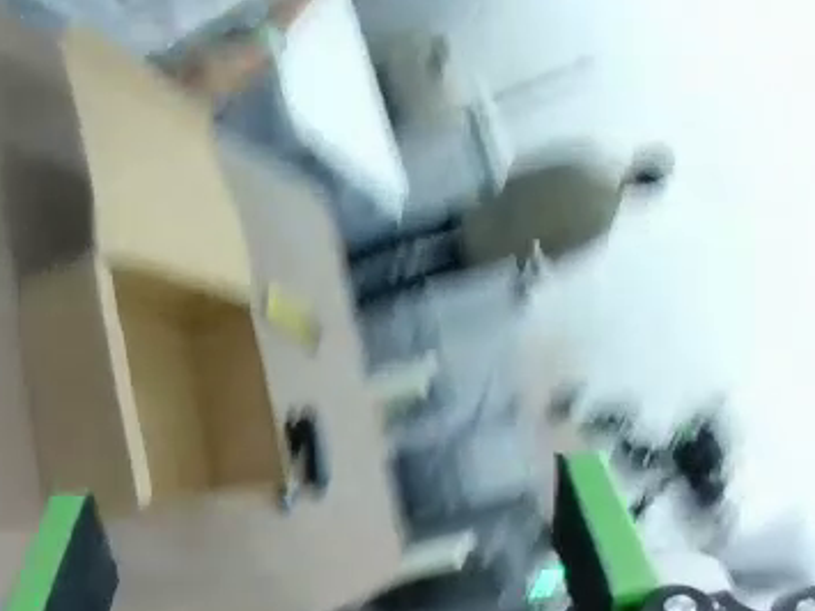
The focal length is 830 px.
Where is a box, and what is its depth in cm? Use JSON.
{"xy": [193, 421], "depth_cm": 78.8}
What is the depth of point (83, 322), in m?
0.579
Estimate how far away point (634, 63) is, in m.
4.196
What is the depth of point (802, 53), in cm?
378.6
